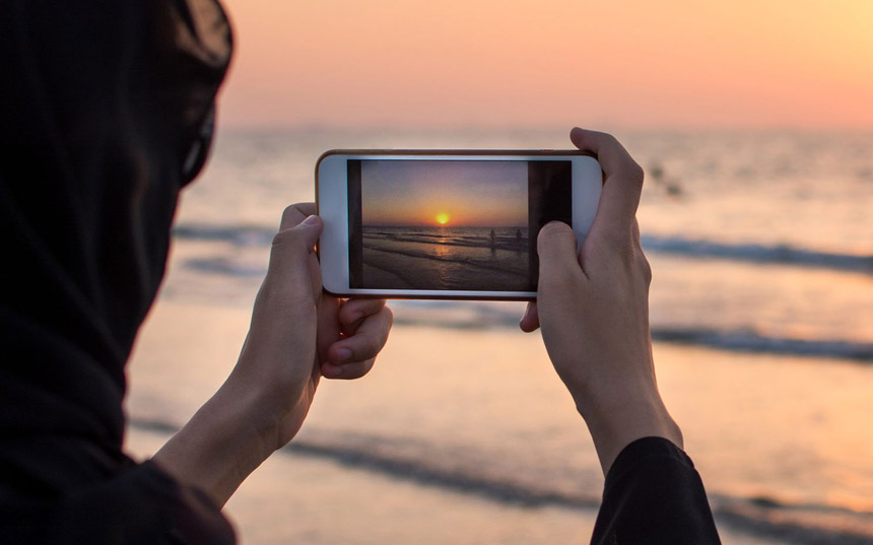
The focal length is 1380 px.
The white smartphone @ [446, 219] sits 69.2 centimeters from the camera.
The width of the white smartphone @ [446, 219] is 7.4 centimeters.
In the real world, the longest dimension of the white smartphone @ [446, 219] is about 13.6 centimeters.
